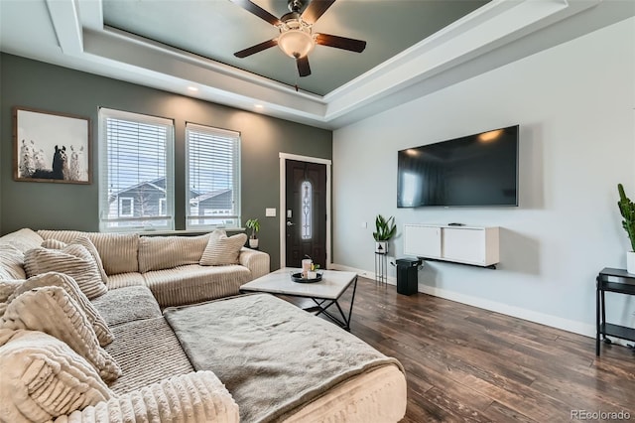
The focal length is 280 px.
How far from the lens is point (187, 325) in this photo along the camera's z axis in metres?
1.65

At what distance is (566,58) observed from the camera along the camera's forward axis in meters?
2.79

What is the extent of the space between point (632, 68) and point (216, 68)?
4300 millimetres

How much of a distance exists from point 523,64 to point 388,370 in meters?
3.58

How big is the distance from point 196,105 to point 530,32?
13.3ft

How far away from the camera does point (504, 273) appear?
10.6 feet

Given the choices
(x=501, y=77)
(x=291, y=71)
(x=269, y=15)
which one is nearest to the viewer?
(x=269, y=15)

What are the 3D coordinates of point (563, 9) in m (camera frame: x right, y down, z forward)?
(2.00, -1.64, 2.27)

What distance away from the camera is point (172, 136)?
394 centimetres

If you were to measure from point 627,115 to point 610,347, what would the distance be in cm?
203

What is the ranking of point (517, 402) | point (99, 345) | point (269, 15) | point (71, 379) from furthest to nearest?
point (269, 15) → point (517, 402) → point (99, 345) → point (71, 379)

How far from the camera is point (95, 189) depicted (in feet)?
11.2

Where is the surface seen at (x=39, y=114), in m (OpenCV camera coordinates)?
(-3.09, -1.07, 3.10)

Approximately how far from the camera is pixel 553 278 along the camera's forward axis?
9.43 ft

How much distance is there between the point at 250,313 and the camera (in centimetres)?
180

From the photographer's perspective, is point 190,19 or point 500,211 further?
point 500,211

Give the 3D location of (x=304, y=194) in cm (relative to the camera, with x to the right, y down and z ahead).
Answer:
(-25, -33, 529)

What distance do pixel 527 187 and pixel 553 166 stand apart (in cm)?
30

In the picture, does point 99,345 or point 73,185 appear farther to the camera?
point 73,185

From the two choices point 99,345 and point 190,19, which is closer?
point 99,345

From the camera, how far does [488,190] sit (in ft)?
10.6

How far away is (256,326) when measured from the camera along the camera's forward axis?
1.60 metres

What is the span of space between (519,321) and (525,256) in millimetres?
697
